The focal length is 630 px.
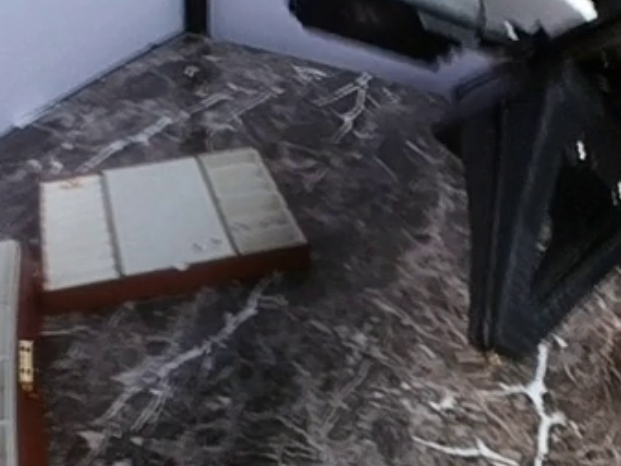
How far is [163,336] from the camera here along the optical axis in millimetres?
444

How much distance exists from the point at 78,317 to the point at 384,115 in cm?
42.5

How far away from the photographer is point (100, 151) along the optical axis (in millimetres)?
628

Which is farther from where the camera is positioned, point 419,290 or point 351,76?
point 351,76

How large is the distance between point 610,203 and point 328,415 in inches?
10.39

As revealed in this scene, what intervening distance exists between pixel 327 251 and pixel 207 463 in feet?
0.718

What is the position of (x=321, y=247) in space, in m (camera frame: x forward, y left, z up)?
(0.530, -0.009, -0.012)

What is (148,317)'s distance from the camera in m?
0.457

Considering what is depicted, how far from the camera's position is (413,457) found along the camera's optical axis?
37.6 centimetres

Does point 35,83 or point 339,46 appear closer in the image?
point 35,83

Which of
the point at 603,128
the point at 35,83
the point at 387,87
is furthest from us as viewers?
the point at 387,87

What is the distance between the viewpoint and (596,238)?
192 mm

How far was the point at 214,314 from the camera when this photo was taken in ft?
1.524

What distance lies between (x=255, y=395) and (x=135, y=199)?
0.699ft

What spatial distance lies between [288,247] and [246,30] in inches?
22.29

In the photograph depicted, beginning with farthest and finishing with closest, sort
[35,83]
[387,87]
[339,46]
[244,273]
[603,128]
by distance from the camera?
[339,46] > [387,87] > [35,83] > [244,273] > [603,128]

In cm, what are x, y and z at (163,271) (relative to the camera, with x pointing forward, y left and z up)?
(46.5, 11.0, -2.9)

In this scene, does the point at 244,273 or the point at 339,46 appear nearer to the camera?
the point at 244,273

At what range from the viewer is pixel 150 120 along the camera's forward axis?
2.243 feet

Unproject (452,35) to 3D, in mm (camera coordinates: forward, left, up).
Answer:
(177, -41, 58)

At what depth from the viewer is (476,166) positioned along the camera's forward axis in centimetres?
19.9

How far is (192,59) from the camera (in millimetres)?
813

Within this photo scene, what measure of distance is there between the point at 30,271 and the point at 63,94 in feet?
1.300
